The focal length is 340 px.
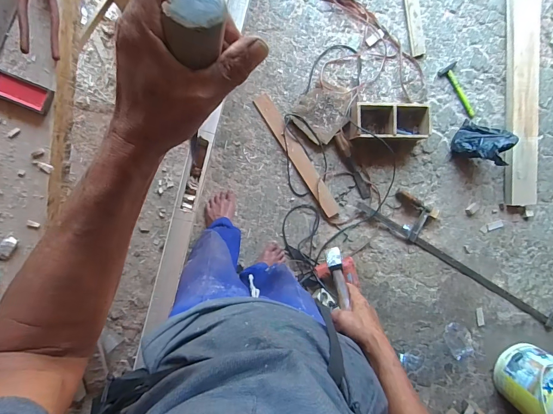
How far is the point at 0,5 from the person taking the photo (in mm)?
525

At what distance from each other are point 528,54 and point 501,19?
0.588 feet

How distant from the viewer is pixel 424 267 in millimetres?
1364

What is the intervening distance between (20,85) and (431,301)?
4.795 ft

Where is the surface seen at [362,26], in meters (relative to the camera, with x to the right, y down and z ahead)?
(0.334, -0.697, 1.275)

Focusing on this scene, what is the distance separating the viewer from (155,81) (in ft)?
0.76

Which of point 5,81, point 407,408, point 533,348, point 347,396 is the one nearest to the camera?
point 347,396

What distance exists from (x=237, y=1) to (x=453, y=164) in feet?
3.78

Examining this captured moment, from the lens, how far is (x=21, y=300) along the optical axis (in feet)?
0.89

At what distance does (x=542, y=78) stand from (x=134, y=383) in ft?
5.83

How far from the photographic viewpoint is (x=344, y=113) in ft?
4.13

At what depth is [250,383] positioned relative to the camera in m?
0.32

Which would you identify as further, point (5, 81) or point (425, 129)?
point (425, 129)

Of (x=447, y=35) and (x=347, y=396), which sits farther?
(x=447, y=35)

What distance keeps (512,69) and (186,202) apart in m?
1.47

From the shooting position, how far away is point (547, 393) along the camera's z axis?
1.19 metres

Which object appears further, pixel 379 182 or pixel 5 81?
pixel 379 182

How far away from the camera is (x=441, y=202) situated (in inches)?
53.65

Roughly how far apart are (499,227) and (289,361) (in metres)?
1.39

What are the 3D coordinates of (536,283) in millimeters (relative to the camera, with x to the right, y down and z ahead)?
(1145, 338, 1419)

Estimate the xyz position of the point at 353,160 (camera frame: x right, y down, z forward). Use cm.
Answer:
(30.4, -18.5, 130.0)

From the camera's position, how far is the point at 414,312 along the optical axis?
136.4 cm

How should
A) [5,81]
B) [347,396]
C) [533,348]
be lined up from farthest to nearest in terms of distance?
[533,348] > [5,81] > [347,396]
